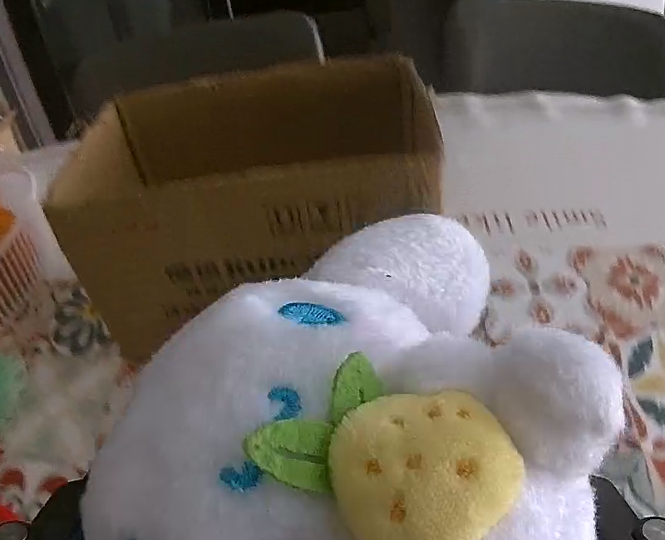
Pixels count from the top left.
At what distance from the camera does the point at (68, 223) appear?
270 mm.
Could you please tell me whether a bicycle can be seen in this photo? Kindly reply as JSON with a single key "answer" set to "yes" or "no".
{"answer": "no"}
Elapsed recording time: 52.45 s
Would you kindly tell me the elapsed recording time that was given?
52.45 s
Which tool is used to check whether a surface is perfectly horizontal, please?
A spirit level
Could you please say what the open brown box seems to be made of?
Cardboard
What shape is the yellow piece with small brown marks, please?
Rounded, roughly oval
